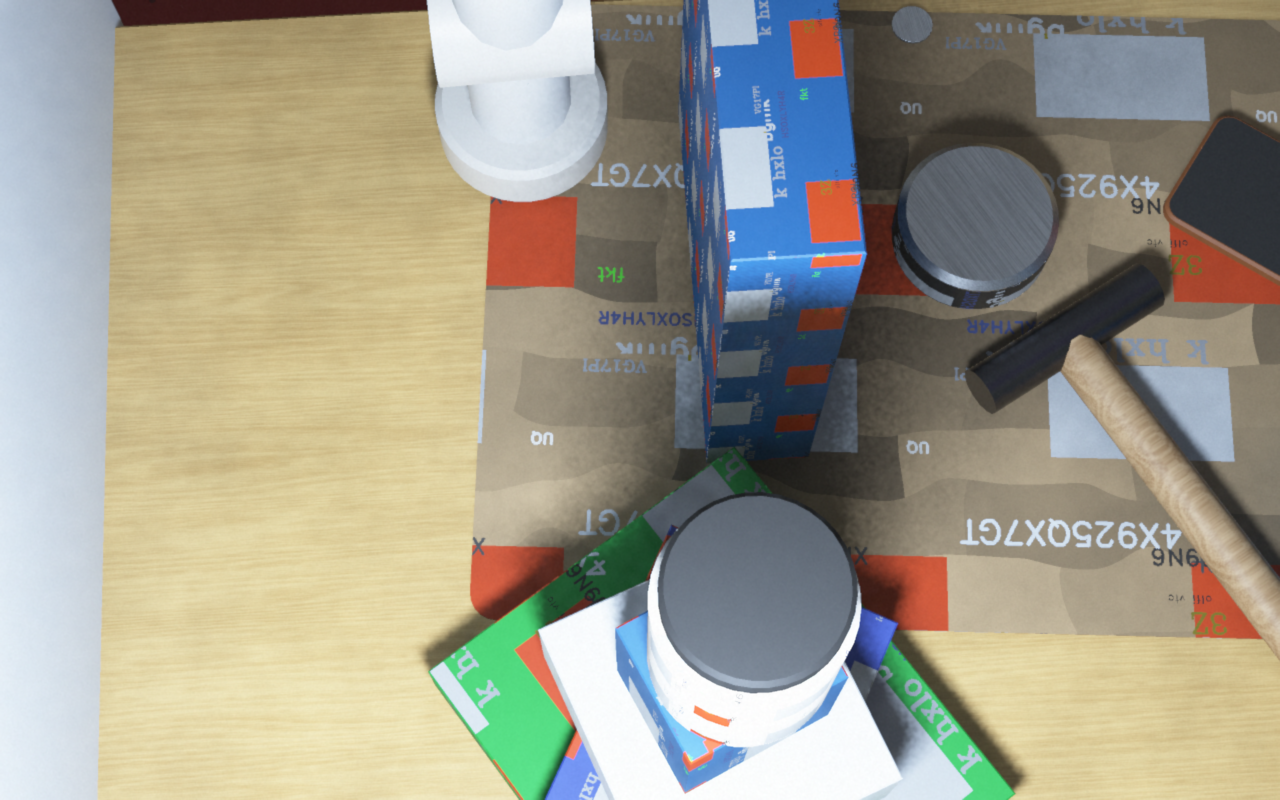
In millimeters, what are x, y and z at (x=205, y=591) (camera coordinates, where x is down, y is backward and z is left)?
(98, -1024, 222)

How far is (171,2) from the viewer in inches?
72.82

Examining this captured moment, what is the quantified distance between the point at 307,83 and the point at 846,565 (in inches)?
21.74

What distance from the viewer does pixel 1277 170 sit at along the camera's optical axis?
3.576 ft

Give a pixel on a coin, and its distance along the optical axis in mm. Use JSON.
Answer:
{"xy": [912, 24], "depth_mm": 1125}

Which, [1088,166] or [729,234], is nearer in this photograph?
[729,234]

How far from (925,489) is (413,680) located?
28.0 cm

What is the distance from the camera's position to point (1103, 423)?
1.04 m

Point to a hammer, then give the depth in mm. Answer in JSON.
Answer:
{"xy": [1134, 429], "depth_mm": 1026}

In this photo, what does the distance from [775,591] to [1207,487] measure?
16.39 inches

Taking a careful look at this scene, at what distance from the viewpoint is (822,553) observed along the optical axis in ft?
2.25

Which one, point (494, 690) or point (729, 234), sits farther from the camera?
point (494, 690)

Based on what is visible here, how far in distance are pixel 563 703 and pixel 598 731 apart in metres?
0.10

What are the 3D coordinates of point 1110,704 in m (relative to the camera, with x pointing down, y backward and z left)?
(0.153, -1.006, -0.236)

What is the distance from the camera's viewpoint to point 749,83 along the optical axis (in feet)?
2.65

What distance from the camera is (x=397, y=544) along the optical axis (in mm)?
1032

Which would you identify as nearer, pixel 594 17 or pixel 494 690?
pixel 494 690

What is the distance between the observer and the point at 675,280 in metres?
1.08

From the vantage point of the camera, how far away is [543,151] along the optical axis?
106.3cm
